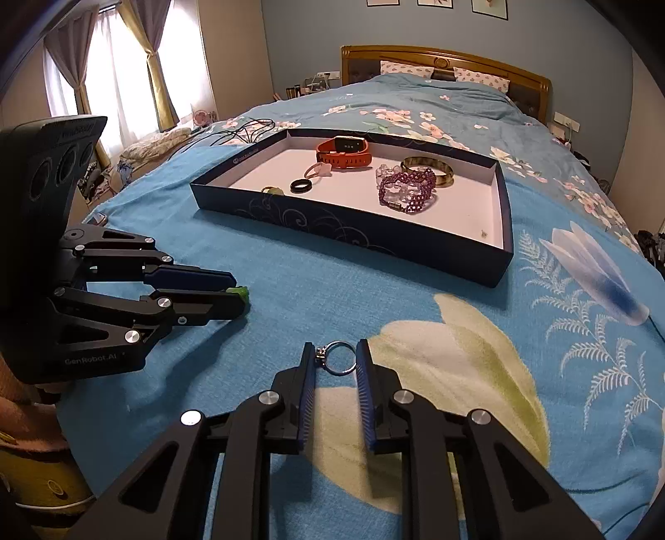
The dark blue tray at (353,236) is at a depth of 17.9 cm.
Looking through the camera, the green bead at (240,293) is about 14.8 cm away.
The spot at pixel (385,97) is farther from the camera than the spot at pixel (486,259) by 71.6 cm.
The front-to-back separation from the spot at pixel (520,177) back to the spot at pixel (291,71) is 153.4 cm.
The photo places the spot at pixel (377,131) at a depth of 50.5 cm.
